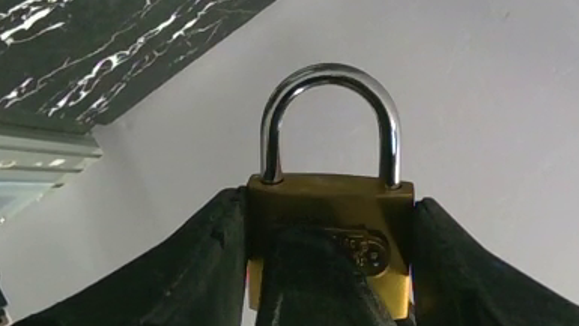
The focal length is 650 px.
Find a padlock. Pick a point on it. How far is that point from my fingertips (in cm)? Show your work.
Where the fingertips would meet: pixel (326, 210), depth ≈ 14.9 cm
Padlock: pixel (355, 208), depth ≈ 14.1 cm
Ahead = object depth - fingertip depth = 14.1 - 14.9 = -0.8 cm
Right of the fingertips ≈ 0.6 cm
Down from the fingertips ≈ -0.1 cm
Distance = √(ahead² + right² + down²) = √((-0.8)² + 0.6² + (-0.1)²) = 1.0 cm
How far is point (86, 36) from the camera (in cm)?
50.6
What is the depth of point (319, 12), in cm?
69.9
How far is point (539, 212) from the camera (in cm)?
65.2
